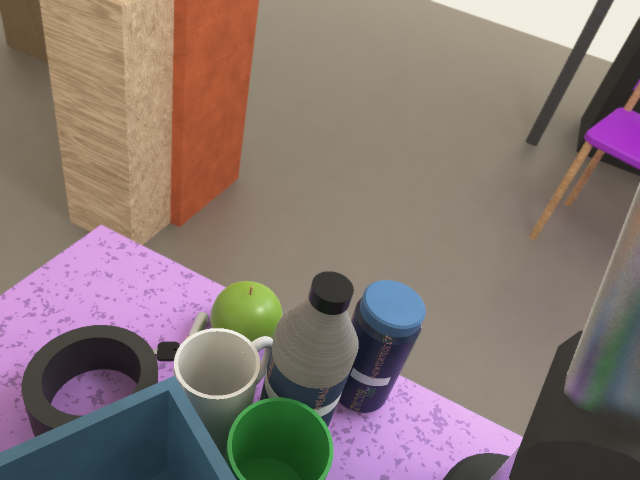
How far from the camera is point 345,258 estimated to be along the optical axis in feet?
5.782

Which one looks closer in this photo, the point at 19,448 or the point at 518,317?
the point at 19,448

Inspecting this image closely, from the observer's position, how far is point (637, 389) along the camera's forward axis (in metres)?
0.269

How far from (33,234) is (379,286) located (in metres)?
1.426

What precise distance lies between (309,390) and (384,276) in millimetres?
1354

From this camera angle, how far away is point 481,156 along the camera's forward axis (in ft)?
8.178

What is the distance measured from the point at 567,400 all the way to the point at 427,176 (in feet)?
6.567

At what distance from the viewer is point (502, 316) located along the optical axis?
1701 millimetres

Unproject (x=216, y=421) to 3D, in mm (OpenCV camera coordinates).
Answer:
(-80, 140, 408)

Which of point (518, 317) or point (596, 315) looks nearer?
point (596, 315)

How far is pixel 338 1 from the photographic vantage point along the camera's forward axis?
151.94 inches

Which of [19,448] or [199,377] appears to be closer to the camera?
[19,448]

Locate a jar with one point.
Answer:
(381, 342)

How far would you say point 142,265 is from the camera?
1.989ft

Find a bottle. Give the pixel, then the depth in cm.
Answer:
(314, 347), 37.9 cm

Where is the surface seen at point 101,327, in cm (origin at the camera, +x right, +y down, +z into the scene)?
(-19.6, 7.8, 47.6)

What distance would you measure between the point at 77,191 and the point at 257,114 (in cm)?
102.7

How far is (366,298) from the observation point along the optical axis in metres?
0.449

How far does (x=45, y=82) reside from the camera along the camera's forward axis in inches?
87.55
